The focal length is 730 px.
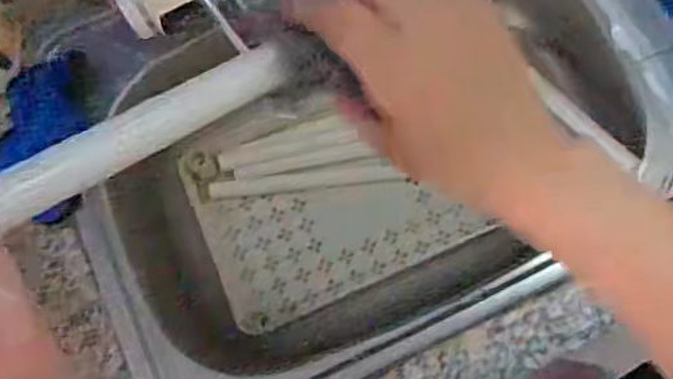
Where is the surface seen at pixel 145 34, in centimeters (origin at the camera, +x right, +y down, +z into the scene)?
(-15.8, -13.0, 62.2)

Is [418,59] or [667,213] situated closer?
[667,213]

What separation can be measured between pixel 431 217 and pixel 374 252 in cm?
7.1

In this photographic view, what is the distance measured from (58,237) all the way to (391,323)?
0.991ft

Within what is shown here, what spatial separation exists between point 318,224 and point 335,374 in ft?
0.659

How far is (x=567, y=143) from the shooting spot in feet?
2.239

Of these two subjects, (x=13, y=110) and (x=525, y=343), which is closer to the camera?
(x=525, y=343)

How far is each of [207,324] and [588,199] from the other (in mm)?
366

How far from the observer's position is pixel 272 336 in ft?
2.115

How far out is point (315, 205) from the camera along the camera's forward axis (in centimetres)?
79.5

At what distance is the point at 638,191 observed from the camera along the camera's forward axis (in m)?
0.640

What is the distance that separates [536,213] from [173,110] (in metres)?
0.496

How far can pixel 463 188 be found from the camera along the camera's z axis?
0.742m

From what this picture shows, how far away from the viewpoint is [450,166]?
29.41 inches

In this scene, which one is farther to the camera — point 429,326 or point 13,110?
point 13,110

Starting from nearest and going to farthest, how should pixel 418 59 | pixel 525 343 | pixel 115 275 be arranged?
pixel 525 343 → pixel 115 275 → pixel 418 59

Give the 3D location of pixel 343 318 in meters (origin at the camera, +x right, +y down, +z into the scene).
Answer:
(0.007, 0.110, 0.641)

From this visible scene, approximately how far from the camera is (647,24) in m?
0.634

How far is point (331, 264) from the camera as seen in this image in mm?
779

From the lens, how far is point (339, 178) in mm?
793

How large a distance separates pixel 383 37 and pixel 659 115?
0.277 metres

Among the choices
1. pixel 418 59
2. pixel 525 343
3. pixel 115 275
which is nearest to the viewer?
pixel 525 343

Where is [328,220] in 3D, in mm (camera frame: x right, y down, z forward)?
(-7, 32, 789)
